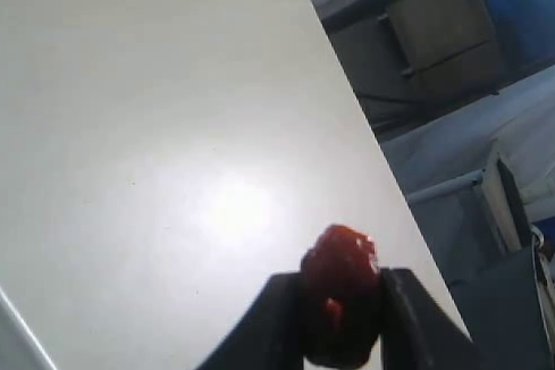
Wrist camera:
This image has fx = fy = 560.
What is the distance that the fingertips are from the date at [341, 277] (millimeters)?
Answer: 12
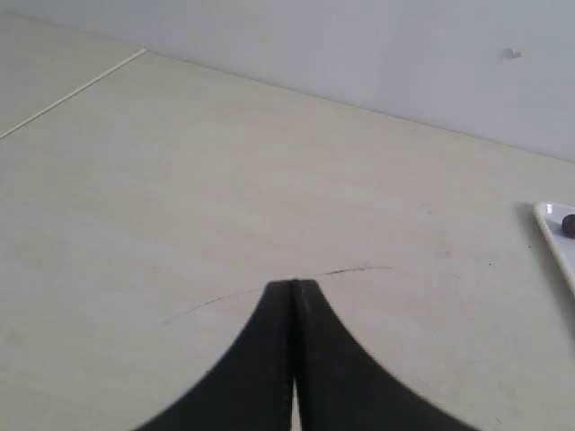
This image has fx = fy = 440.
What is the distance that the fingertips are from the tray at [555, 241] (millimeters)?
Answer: 429
